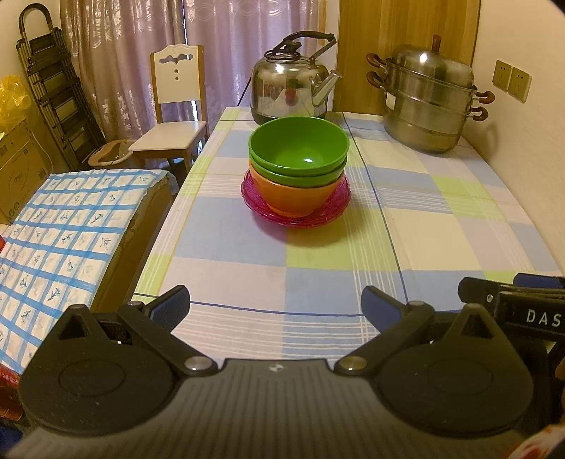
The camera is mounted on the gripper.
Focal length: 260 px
From where the camera sits, does the point at [345, 280] lie nearer than the point at [99, 135]? (Y/N)
Y.
Give me the range from the camera to the point at [97, 139]. Measure in cm. Just the number.
182.4
quick check: the point at [396, 381] or the point at [176, 255] closer to cam?
point at [396, 381]
What's the depth to the point at [200, 32], in cm? Just the number.
129.7
Tell me the distance from the camera to the point at [395, 276]. Measure in cm. Just the number.
36.3
What distance separates the point at [99, 135] from the point at [396, 381], in cm? Just the number.
247.7
